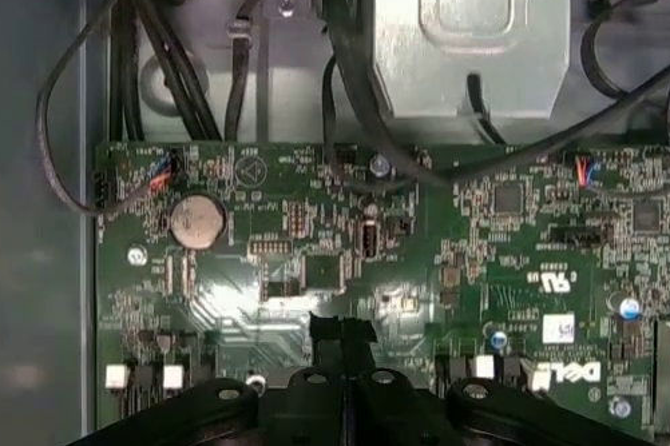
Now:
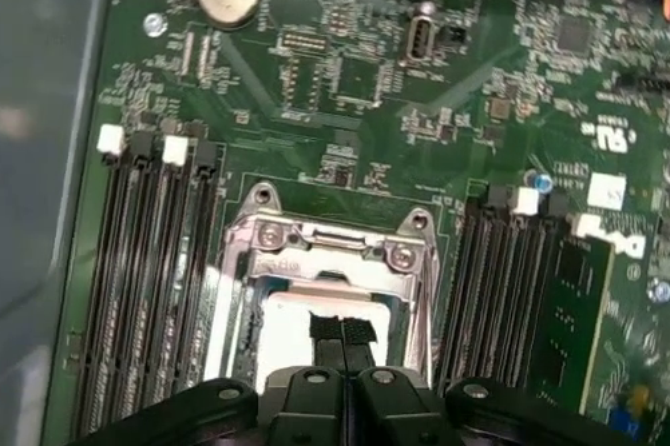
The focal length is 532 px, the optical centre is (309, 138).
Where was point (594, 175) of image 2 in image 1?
[545, 317]
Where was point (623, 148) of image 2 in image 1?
[567, 288]
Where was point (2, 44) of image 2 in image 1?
[12, 367]
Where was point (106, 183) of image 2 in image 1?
[118, 399]
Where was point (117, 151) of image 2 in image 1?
[122, 384]
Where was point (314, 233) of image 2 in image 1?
hidden
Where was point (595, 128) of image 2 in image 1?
[539, 276]
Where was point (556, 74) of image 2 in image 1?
[497, 235]
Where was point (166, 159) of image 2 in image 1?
[166, 385]
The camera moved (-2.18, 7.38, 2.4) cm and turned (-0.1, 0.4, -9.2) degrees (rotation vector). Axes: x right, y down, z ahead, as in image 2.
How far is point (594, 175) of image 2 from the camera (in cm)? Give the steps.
Same point in image 1: (545, 317)
Lens distortion: small
With the camera's turn undone = (545, 317) rotated by (0.1, -0.4, 9.2) degrees = (509, 350)
Shift in y = 350 - 175 = 175 px
Pixels from centre = 350 - 138 = 212 px
Depth = (focal length · move down - pixels from centre · move ahead) / shift = (532 · 7.38 - 212 · 2.4) / 175 = (3926.16 - 508.8) / 175 = 3417.36 / 175 = 19.5 cm
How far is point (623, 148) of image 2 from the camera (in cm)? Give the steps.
Same point in image 1: (567, 288)
Lens distortion: small
With the camera's turn undone = (567, 288) rotated by (0.1, -0.4, 9.2) degrees = (535, 325)
Shift in y = 325 - 148 = 177 px
Pixels from centre = 325 - 138 = 187 px
Depth = (focal length · move down - pixels from centre · move ahead) / shift = (532 · 7.38 - 187 · 2.4) / 177 = (3926.16 - 448.8) / 177 = 3477.36 / 177 = 19.6 cm
